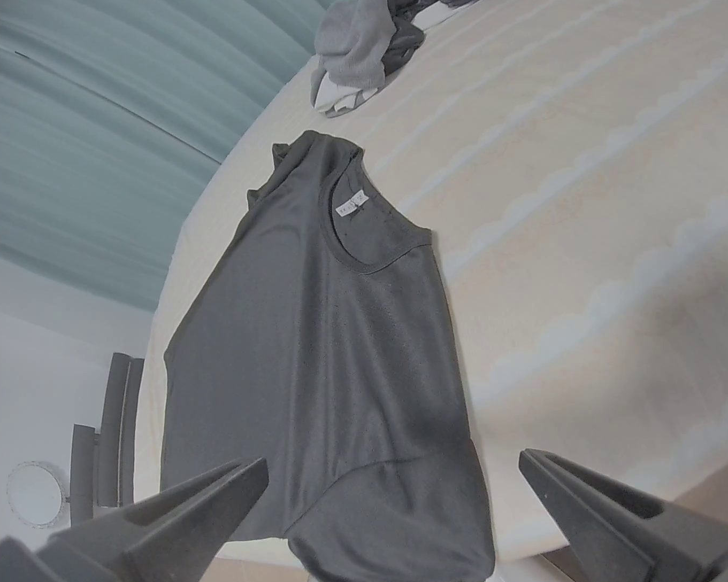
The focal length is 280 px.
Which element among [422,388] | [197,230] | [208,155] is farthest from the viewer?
[208,155]

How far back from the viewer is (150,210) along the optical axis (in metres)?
1.592

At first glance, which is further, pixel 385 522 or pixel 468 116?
pixel 468 116

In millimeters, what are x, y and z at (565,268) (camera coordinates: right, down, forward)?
(104, -14, 123)

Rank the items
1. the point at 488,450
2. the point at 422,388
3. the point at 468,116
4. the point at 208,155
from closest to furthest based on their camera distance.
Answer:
the point at 488,450
the point at 422,388
the point at 468,116
the point at 208,155

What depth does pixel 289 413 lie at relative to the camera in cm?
21.8

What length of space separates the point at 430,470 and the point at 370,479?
0.130 feet

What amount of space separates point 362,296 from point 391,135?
0.190 metres

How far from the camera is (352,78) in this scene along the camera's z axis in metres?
0.339

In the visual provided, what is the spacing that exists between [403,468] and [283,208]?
345mm

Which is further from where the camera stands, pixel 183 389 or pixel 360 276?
pixel 183 389

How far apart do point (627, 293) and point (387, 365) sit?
0.451 feet

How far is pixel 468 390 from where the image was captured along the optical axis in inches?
5.30

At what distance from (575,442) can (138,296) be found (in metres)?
2.964

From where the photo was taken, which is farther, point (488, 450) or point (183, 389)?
point (183, 389)

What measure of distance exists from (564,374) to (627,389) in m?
0.031

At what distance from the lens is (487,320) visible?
0.143 meters

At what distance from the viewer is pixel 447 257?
0.178m

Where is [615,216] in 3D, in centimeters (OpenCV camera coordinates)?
(13.2, -4.4, 11.2)

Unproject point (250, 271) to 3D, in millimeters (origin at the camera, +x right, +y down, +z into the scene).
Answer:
(-159, -29, 377)

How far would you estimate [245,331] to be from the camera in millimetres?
328

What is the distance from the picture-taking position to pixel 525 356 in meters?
0.122

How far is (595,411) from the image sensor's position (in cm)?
9.1
